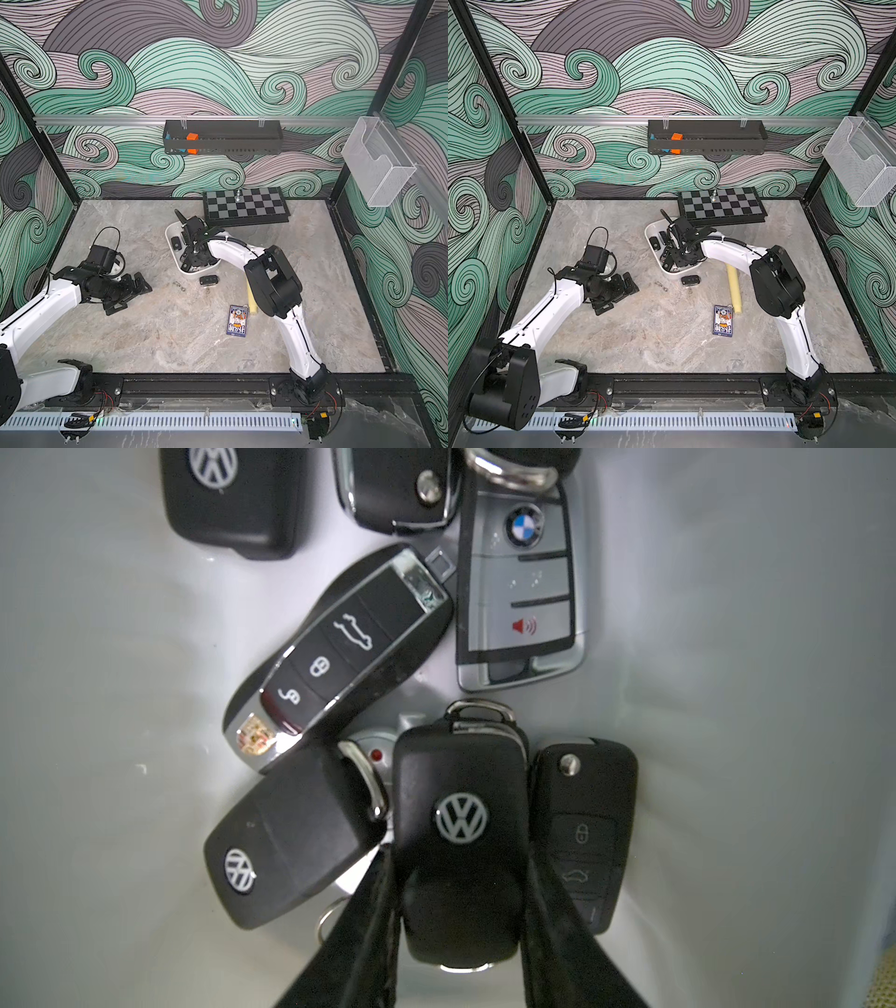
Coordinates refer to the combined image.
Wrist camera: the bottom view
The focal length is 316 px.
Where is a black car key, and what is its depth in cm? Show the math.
Location: (459, 830)
Edges: (395, 835), (527, 834)
Size in the image = sqrt((527 - 395)**2 + (835 - 834)**2) = 132 px
Real size ~ 3.5 cm
Depth = focal length * real size / size in the image = 316 * 3.5 / 132 = 8.4 cm
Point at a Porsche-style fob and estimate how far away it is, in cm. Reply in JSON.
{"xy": [338, 657], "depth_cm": 9.2}
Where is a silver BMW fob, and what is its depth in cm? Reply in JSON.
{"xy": [521, 588], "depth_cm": 9.8}
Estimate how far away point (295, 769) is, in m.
0.092
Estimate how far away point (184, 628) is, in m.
0.099
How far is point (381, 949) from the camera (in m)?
0.064
